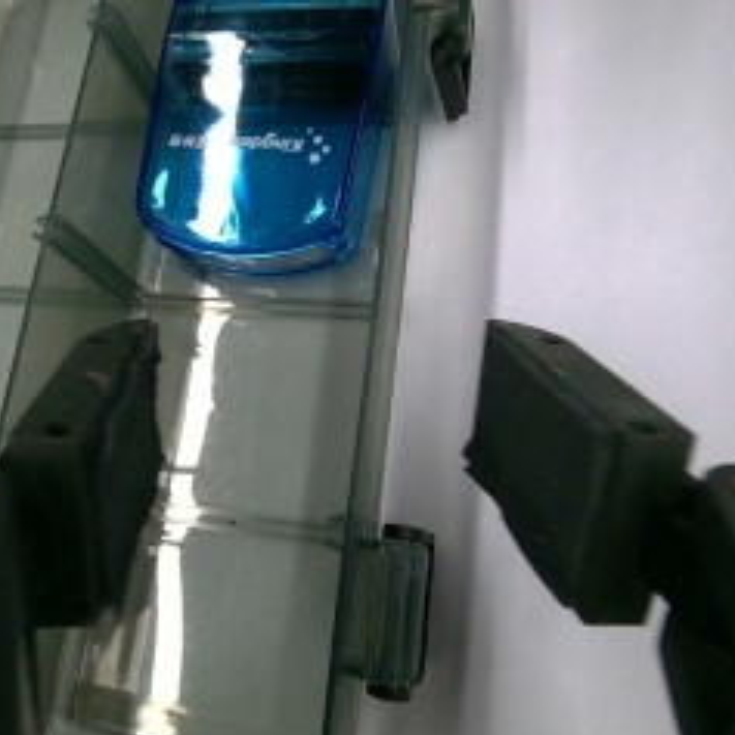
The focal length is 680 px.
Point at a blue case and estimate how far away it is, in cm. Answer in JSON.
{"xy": [265, 122], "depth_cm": 14.2}
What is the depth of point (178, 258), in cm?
16.3
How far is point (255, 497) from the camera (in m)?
0.144
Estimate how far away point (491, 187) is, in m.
0.150
